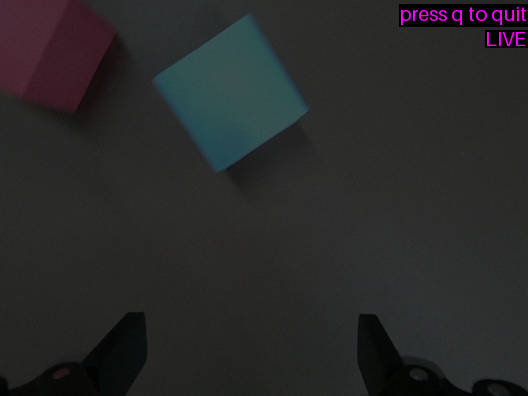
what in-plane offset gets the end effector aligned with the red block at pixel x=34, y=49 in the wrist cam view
0.114 m left, 0.137 m up
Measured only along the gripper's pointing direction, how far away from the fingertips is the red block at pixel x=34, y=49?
around 0.033 m
